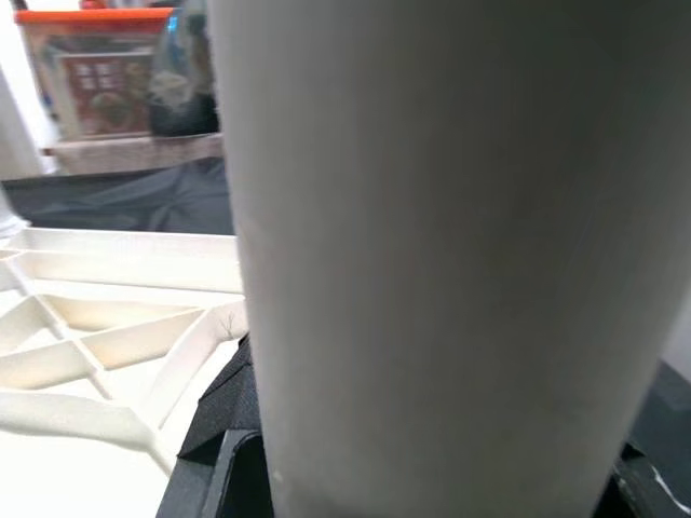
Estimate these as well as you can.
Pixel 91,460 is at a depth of 0.189m.
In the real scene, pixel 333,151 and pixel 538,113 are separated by 0.018m, point to point.
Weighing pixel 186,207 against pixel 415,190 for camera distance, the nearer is pixel 415,190.
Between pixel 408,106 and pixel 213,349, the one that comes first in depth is pixel 408,106.
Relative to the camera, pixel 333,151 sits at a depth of 0.041m.
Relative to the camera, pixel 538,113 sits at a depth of 0.036m.
